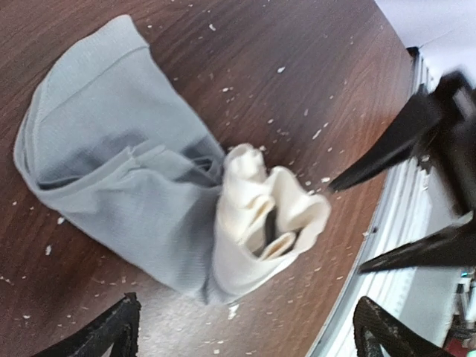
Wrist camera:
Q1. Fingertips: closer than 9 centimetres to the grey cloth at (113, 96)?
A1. no

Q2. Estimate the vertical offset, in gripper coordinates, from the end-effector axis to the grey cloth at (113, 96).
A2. up: 8.1 centimetres

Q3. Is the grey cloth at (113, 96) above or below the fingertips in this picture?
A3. above

